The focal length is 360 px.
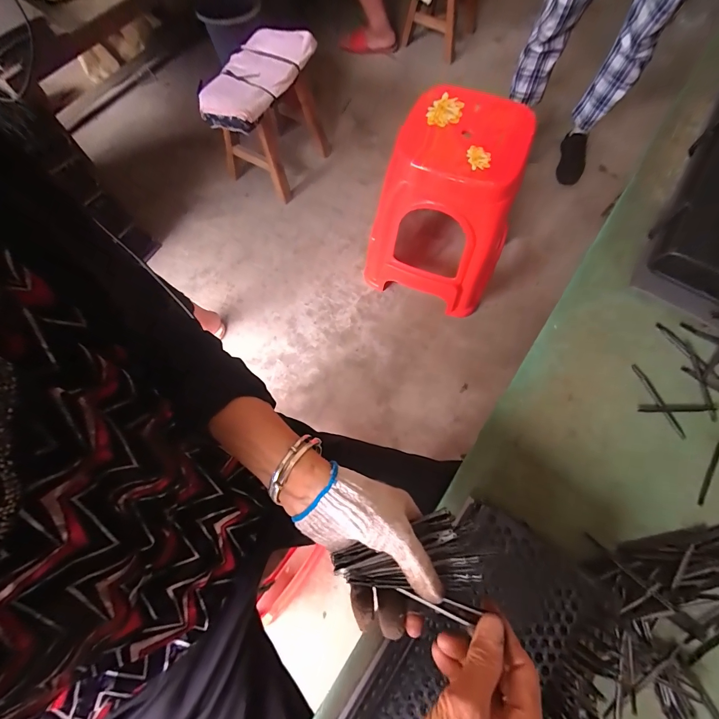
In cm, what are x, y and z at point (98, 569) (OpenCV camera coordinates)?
(-17.6, 14.2, 24.1)

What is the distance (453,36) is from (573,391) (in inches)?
72.15

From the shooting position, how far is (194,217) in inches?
53.77

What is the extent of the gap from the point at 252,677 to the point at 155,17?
231.8cm

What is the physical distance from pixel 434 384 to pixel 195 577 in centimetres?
88.5

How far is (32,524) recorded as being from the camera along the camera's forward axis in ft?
0.623

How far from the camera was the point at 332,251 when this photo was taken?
131.0cm

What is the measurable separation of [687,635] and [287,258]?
129.7cm

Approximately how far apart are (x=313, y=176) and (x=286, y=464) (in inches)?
56.38

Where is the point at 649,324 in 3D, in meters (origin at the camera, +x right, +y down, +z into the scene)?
(0.411, -0.049, 0.507)

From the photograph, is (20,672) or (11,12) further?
(11,12)

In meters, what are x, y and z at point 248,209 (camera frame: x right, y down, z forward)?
(-0.433, -0.588, 1.398)

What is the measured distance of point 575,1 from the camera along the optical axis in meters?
0.899

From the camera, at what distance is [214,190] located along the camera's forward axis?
1415mm

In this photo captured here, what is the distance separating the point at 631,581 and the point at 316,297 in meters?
1.038

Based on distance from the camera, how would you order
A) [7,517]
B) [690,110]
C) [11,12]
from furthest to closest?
1. [11,12]
2. [690,110]
3. [7,517]

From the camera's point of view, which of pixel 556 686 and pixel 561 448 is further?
pixel 561 448

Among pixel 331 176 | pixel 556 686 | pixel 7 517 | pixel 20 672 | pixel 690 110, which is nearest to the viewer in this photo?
pixel 7 517

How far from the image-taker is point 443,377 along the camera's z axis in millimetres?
1121

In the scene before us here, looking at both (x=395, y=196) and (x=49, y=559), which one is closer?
(x=49, y=559)

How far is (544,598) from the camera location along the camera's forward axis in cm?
33.1

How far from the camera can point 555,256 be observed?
1.301m

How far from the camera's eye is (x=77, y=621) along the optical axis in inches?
9.26
